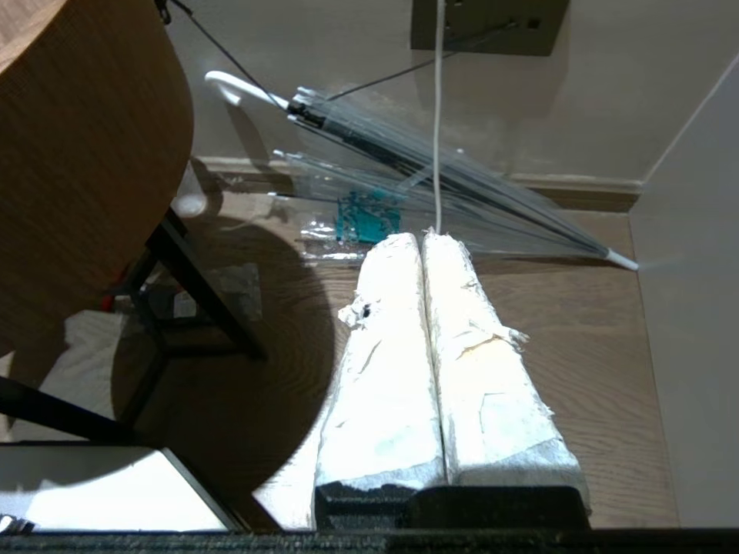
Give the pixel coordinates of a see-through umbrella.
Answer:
(485, 198)

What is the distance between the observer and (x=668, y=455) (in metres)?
0.69

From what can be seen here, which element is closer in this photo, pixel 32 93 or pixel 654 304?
pixel 32 93

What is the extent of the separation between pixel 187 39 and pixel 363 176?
302mm

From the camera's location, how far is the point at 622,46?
1.839 ft

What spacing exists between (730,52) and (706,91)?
0.06m

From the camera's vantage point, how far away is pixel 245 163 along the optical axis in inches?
32.93

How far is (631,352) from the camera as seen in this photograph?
0.75 meters

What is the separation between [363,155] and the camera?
730 millimetres

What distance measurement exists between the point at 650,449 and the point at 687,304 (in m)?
0.22

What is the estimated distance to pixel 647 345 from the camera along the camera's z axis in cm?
75.0

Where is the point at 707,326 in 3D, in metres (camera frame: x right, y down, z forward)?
(0.423, 0.062, 0.607)

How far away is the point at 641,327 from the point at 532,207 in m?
0.25

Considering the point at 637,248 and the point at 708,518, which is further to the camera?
the point at 637,248

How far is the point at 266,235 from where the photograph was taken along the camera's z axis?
834mm

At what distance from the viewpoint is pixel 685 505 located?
25.10 inches

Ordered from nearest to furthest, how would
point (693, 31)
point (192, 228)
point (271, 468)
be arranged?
point (693, 31), point (271, 468), point (192, 228)

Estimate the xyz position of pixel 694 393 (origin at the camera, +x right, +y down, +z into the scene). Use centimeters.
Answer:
(42.2, 15.1, 62.7)
